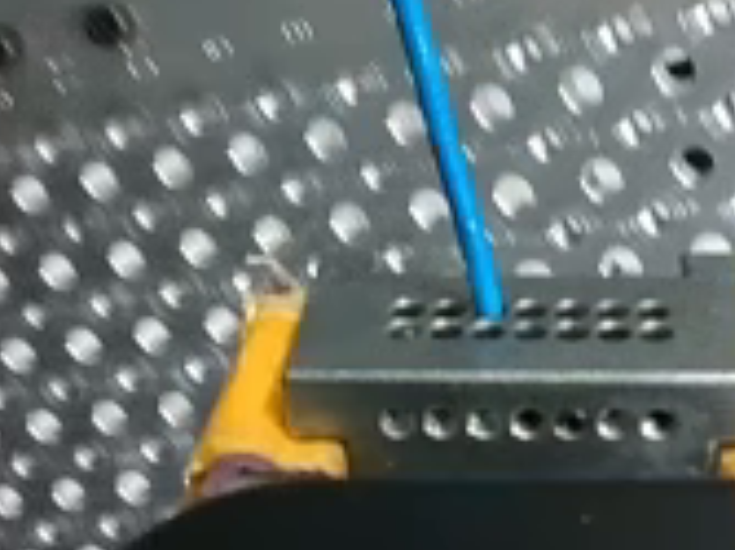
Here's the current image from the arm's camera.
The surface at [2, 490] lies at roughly 37.5 cm from the camera.
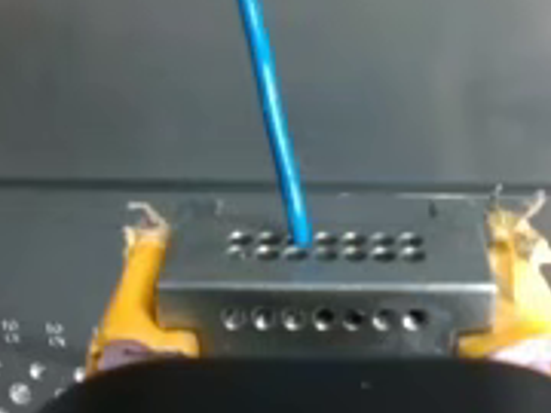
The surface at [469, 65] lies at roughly 24.2 cm from the camera.
